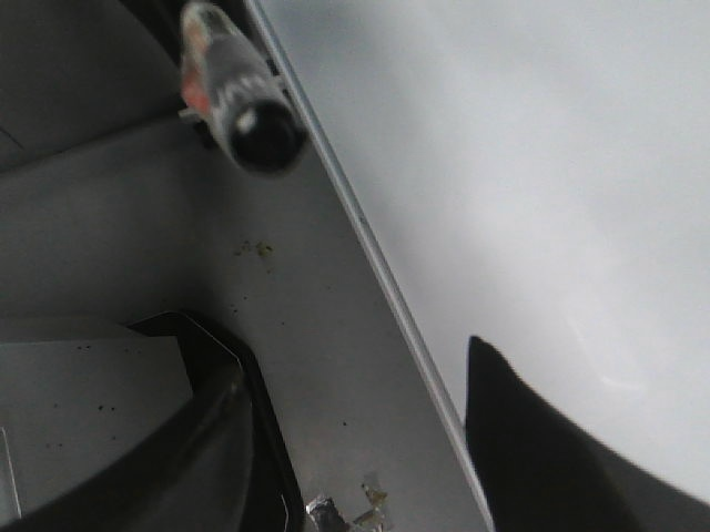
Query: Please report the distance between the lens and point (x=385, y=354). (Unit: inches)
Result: Around 43.2 inches.
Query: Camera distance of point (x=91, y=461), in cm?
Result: 60.3 centimeters, roughly.
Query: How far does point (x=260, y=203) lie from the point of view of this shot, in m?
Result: 1.199 meters, roughly.
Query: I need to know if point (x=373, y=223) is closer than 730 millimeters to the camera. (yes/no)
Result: Yes
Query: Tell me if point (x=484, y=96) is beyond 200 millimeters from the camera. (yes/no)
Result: Yes
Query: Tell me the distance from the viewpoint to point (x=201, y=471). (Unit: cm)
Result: Estimated at 8.1 centimeters.
